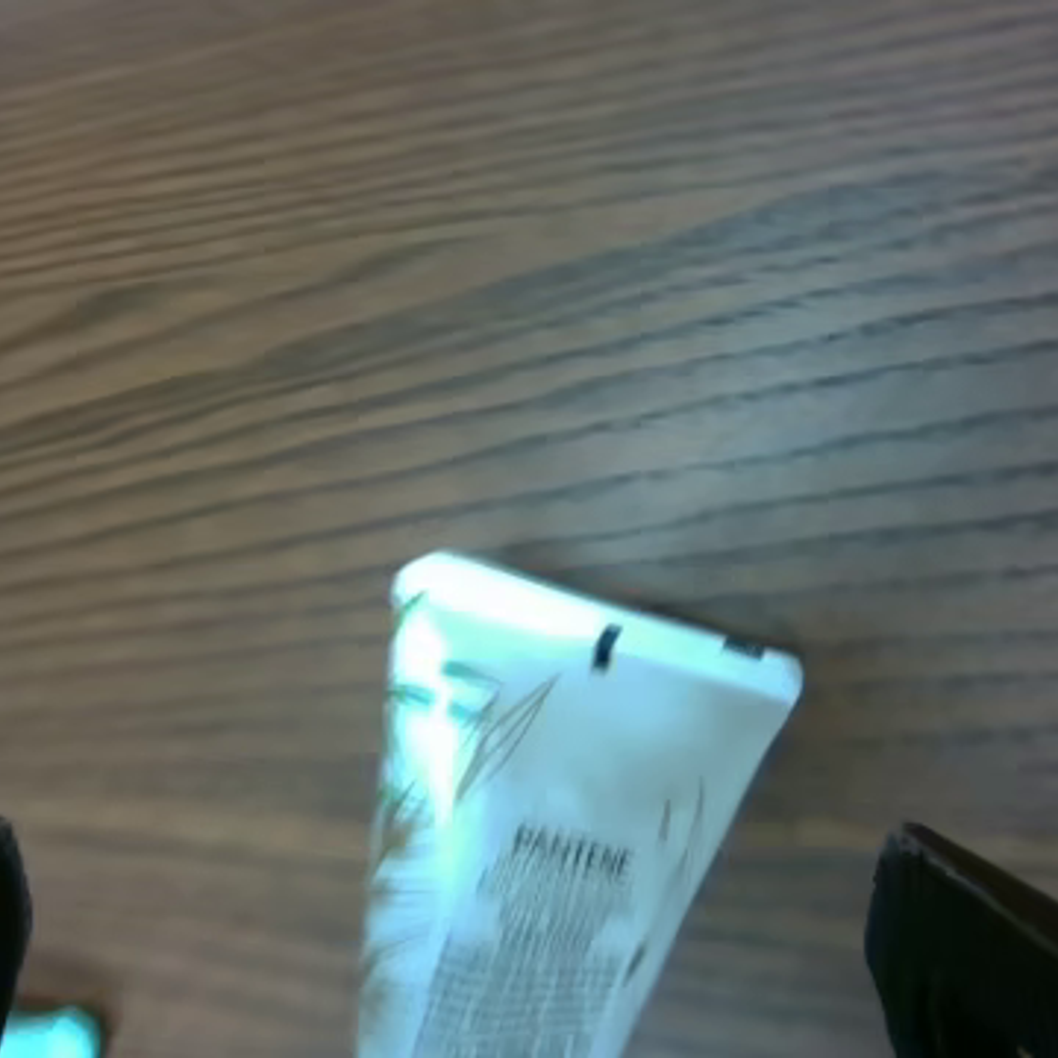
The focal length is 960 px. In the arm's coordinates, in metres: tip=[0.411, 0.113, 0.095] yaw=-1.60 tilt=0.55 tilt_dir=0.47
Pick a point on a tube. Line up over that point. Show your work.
Tube: at (586, 718)
Going straight down, the gripper lands at: (552, 759)
Error right in the picture: about 0.005 m
Error up in the picture: about 0.005 m
Picture right, in the arm's axes = (cos(yaw), sin(yaw)) = (cos(-1.60), sin(-1.60)) = (-0.029, -1.000)
Picture up, in the arm's axes = (-sin(yaw), cos(yaw)) = (1.000, -0.029)
Move = error right * picture right + error up * picture up = 0.005 * (-0.029, -1.000) + 0.005 * (1.000, -0.029) = (0.005, -0.005) m
New position = tip + move = (0.411, 0.113) + (0.005, -0.005) = (0.416, 0.108) m
Distance to move = sqrt(0.005^2 + (-0.005)^2) = 0.007 m
Lined up to begin with (within 0.02 m)? 0.007 < 0.02, so yes
